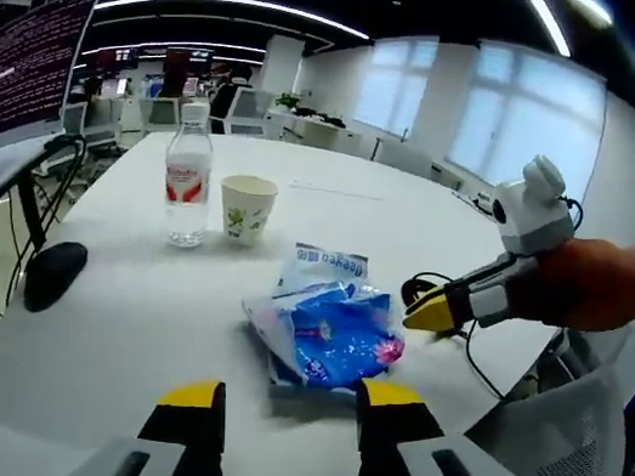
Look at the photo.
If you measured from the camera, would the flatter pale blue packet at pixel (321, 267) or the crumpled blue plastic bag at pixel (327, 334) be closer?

the crumpled blue plastic bag

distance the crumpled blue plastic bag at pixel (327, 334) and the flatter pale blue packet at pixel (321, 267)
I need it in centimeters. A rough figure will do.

12 centimeters

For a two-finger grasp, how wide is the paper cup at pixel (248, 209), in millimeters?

61 millimeters

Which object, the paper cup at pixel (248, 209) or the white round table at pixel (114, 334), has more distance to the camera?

the paper cup

